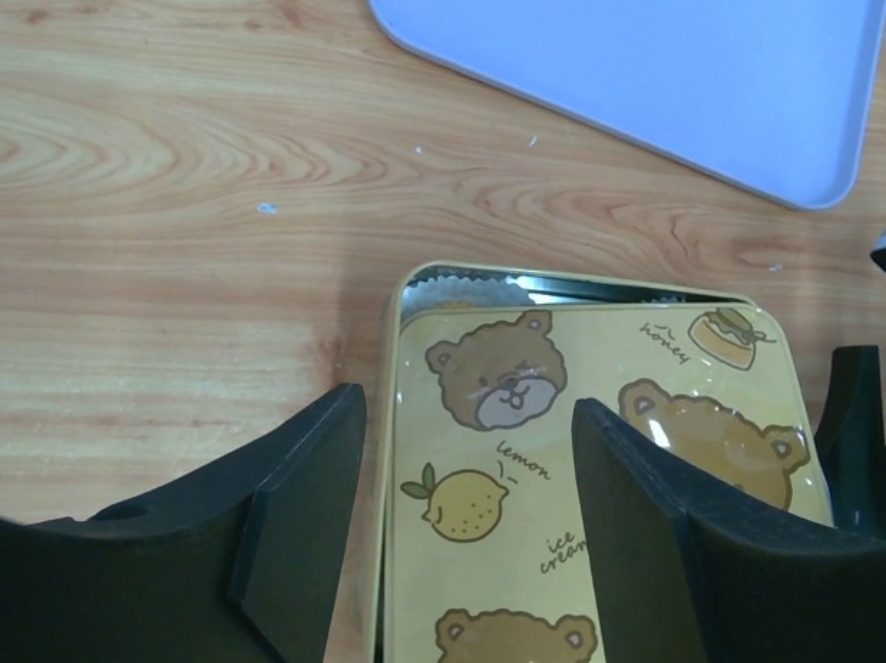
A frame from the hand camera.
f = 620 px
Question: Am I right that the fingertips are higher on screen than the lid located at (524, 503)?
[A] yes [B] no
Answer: [A] yes

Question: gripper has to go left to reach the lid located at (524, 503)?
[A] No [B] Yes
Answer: [A] No

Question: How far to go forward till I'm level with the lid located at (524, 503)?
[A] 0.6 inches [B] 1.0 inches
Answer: [B] 1.0 inches

